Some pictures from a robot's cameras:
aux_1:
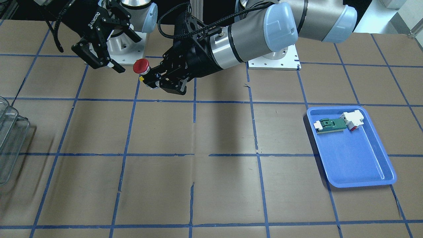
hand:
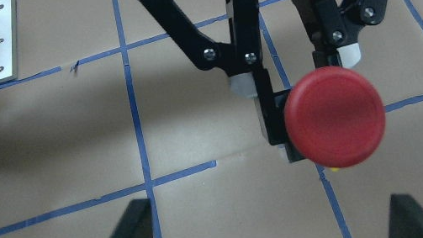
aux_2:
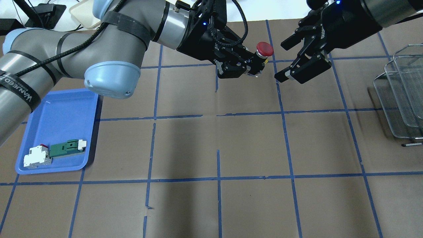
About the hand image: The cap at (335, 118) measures 4.0 cm across.
